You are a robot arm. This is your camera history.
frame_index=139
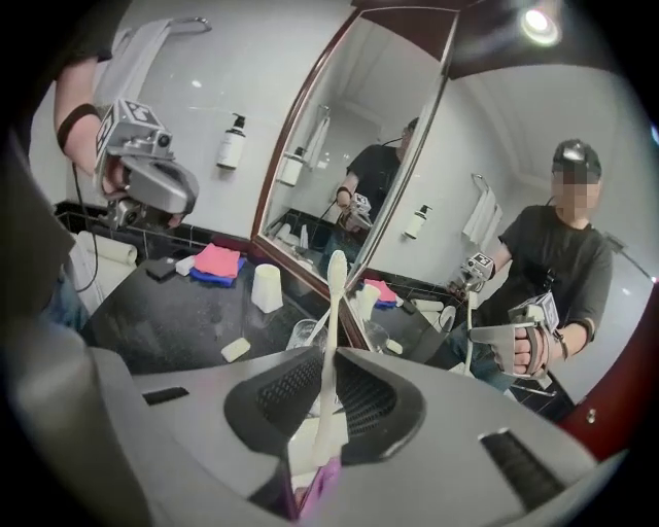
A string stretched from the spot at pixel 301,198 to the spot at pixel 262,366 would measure 64 inches.
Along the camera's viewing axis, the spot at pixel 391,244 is 28 inches out.
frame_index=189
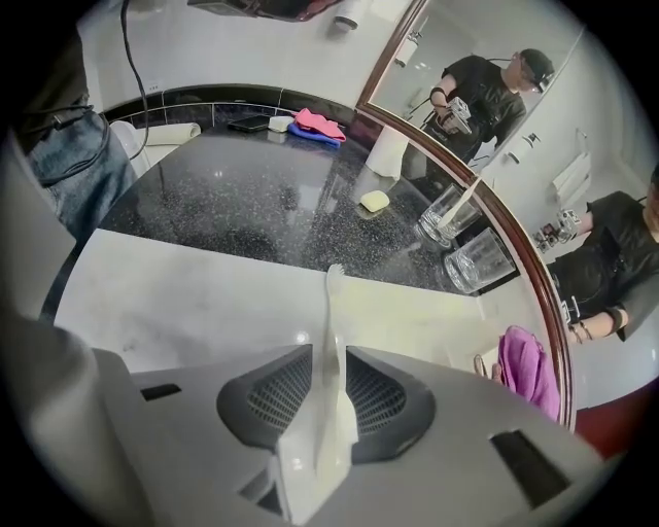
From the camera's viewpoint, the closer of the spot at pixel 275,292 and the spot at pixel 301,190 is the spot at pixel 275,292.
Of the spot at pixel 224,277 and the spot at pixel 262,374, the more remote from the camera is the spot at pixel 224,277.
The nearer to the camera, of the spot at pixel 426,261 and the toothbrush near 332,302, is the toothbrush near 332,302.
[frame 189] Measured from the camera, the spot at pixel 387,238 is 8 inches away.
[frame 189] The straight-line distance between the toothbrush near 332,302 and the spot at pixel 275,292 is 2 inches.
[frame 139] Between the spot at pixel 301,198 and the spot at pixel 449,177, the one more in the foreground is the spot at pixel 449,177.
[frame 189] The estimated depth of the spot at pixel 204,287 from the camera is 4 inches.
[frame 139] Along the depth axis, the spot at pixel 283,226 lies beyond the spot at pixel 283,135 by 40 inches.
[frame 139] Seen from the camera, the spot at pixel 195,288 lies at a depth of 14 inches.
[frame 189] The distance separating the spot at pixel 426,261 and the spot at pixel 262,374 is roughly 10 inches.
